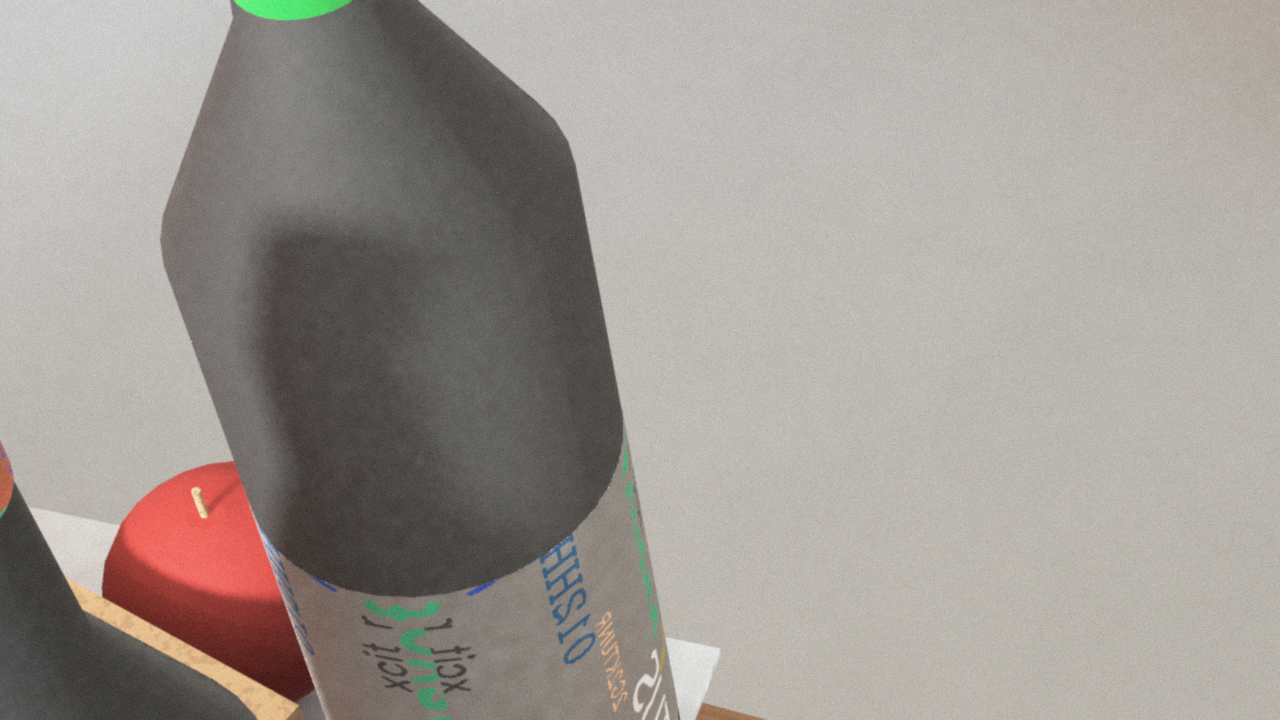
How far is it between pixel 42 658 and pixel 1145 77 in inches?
55.58

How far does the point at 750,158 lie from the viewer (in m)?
1.767

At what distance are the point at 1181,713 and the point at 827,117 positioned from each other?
52.8 centimetres

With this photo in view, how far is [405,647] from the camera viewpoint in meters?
0.592

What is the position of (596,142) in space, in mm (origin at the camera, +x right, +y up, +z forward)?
(-30, 148, 1796)

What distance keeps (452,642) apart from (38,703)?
0.474 ft

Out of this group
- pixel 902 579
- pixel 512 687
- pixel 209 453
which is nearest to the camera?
pixel 512 687

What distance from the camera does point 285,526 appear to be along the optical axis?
57.6 centimetres

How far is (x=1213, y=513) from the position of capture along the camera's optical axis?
4.988 feet

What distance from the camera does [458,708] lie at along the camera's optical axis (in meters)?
0.608

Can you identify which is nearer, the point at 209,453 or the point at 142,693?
the point at 142,693

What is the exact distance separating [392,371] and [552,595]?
89 millimetres

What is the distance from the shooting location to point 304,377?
52.7 cm

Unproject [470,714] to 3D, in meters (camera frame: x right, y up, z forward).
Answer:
(-0.039, -0.082, 0.610)

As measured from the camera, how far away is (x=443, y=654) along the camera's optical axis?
593mm

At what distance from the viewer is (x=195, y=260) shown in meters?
0.531

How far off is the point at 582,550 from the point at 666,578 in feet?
3.114

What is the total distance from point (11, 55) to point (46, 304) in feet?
0.882

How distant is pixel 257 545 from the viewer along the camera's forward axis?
713 mm

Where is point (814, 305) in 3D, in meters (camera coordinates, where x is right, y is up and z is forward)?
(0.110, 0.034, 1.669)

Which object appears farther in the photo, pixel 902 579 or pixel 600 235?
pixel 600 235

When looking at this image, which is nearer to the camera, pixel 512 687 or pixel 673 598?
pixel 512 687

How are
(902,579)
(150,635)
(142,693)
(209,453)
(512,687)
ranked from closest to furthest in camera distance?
(142,693) < (512,687) < (150,635) < (902,579) < (209,453)
